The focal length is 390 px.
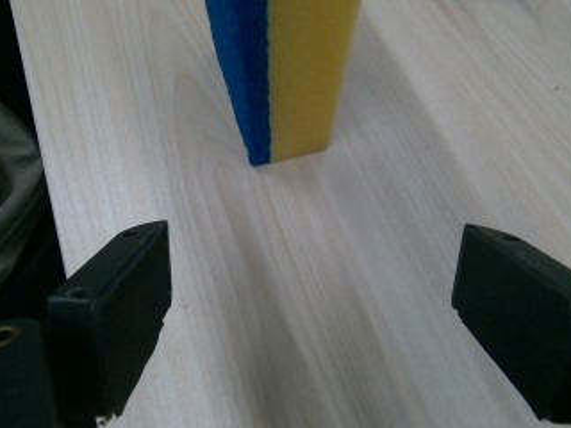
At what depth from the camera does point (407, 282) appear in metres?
0.147

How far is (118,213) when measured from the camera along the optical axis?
0.157 meters

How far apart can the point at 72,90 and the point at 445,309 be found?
0.187m

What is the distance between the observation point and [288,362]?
5.44 inches

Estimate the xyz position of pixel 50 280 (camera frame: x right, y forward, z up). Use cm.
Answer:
(-15.5, 25.0, -4.4)

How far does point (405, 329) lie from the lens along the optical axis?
0.142 meters

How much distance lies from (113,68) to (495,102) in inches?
6.94

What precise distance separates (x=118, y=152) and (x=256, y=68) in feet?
0.284

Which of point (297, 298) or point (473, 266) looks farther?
point (297, 298)

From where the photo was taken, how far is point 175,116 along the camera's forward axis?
0.173 metres

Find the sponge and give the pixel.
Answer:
(284, 72)

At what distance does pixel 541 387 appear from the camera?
0.235ft

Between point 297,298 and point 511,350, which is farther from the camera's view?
point 297,298

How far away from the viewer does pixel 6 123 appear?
27.0 centimetres

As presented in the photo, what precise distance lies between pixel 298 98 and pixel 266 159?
1.47 inches

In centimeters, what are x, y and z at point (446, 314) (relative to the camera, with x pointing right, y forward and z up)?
(5.9, 14.4, -3.7)

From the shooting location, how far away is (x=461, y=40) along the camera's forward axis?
18.5 centimetres

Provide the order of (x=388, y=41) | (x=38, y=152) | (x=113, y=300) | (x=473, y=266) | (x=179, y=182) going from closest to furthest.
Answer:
(x=113, y=300)
(x=473, y=266)
(x=179, y=182)
(x=388, y=41)
(x=38, y=152)
